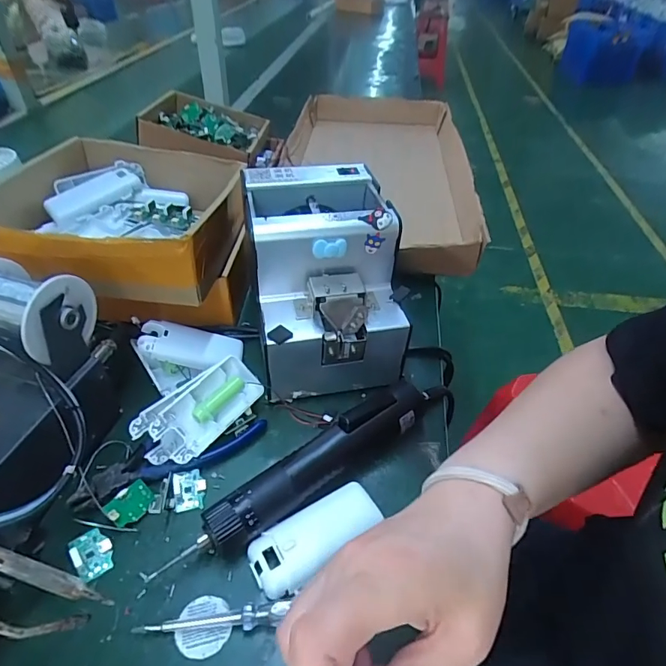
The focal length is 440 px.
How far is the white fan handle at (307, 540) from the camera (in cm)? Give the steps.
Opposite edges: (256, 583), (368, 493)
Physical size ≈ 10.1 cm
Size in pixels = √((368 − 256)² + (583 − 493)²) = 144 px
Depth = focal length × physical size ÷ size in pixels = 440 × 10.1 ÷ 144 = 30.9 cm
